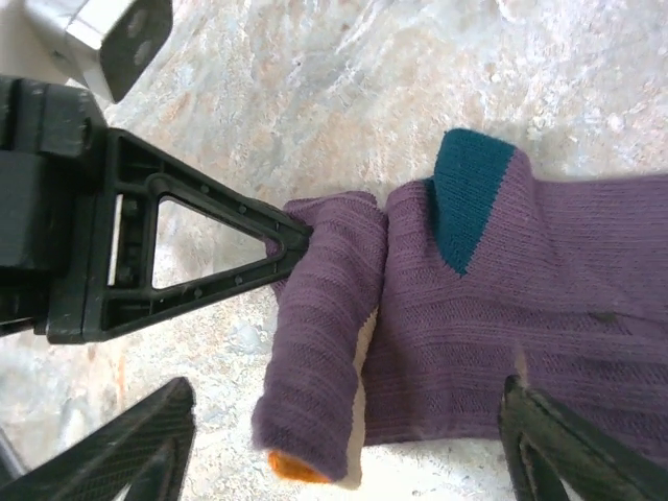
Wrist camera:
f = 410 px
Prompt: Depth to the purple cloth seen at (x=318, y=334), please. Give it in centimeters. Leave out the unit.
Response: 12

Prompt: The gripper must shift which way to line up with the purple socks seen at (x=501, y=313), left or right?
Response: right

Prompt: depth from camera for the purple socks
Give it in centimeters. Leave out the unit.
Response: 13

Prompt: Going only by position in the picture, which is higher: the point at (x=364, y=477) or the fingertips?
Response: the fingertips

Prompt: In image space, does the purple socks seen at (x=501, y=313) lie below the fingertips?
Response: no

